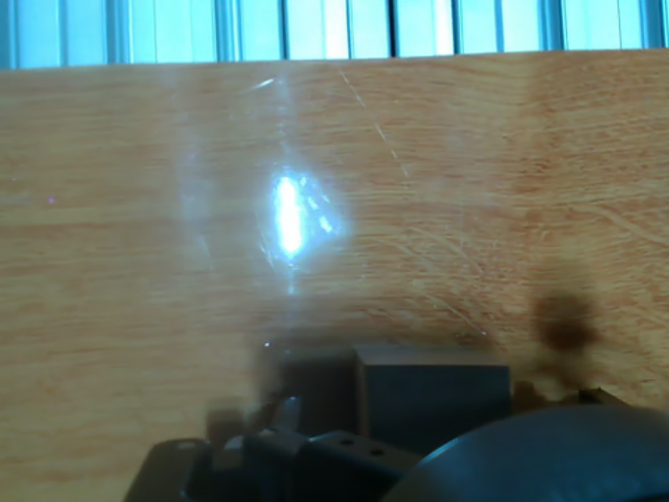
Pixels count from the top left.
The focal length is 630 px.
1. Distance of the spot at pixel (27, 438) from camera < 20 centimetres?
no
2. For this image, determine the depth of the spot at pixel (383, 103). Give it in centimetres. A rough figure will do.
approximately 27 centimetres
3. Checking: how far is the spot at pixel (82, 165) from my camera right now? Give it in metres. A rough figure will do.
approximately 0.26 metres
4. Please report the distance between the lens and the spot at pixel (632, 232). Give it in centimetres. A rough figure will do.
approximately 27 centimetres
